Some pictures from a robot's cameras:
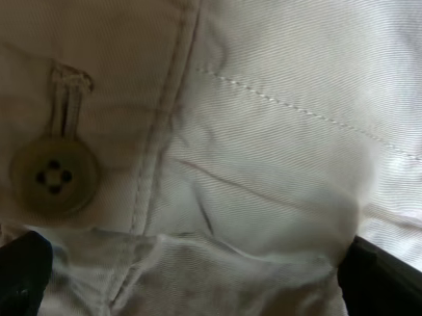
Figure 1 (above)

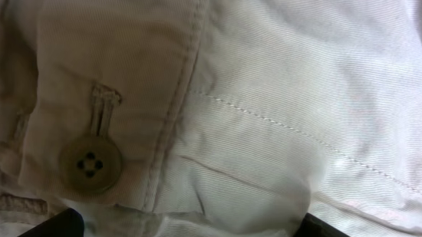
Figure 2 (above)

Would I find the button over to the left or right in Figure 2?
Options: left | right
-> left
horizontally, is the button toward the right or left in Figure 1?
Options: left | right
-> left
